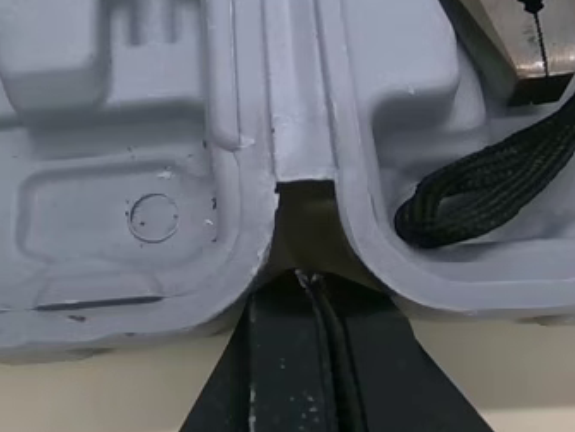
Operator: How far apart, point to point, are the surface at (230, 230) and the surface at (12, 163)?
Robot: It comes to 4.4 cm.
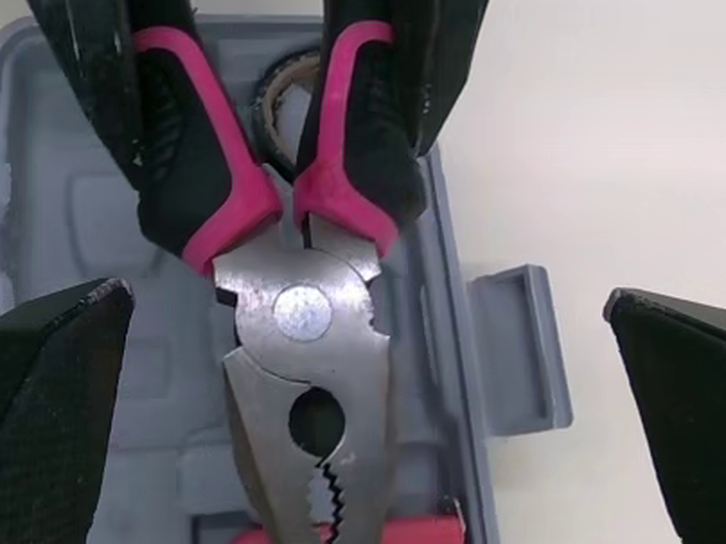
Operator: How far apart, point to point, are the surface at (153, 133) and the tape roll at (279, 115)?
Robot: It comes to 8.7 cm.
